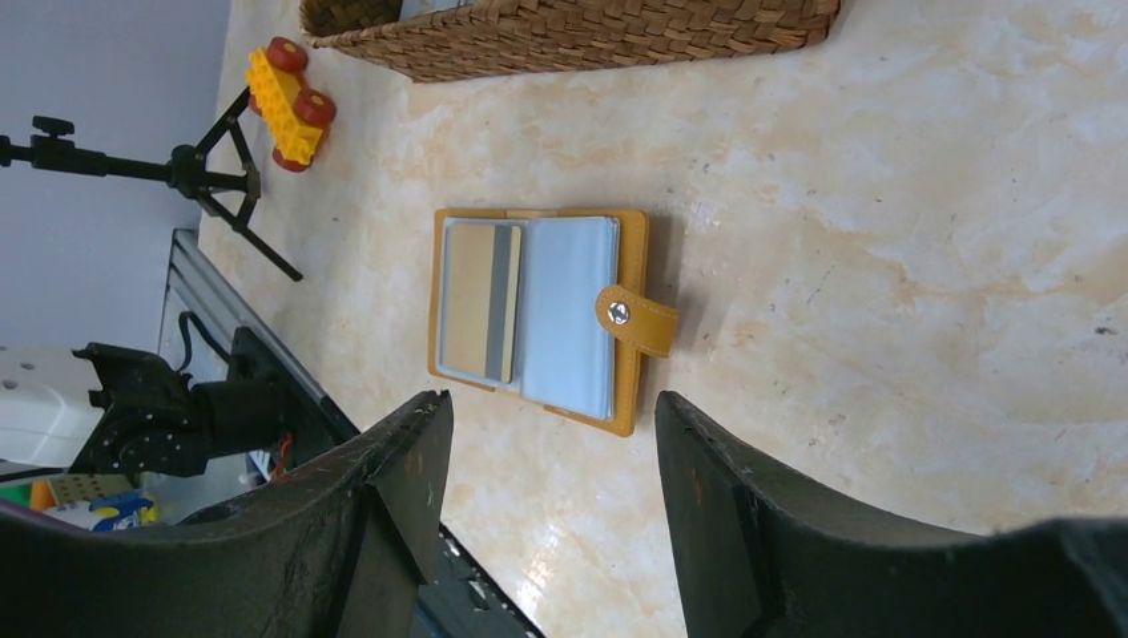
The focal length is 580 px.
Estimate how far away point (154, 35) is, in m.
0.557
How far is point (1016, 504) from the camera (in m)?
0.186
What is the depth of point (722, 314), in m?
0.248
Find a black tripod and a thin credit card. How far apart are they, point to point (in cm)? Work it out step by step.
Black tripod: pixel (52, 153), depth ≈ 39.6 cm
Thin credit card: pixel (483, 245), depth ≈ 32.3 cm
Difference in the image plane ≈ 32.0 cm
Depth difference = 39.6 - 32.3 = 7.3 cm
Total distance = sqrt(difference in the image plane^2 + depth difference^2) = sqrt(32.0^2 + 7.3^2) = 32.8 cm
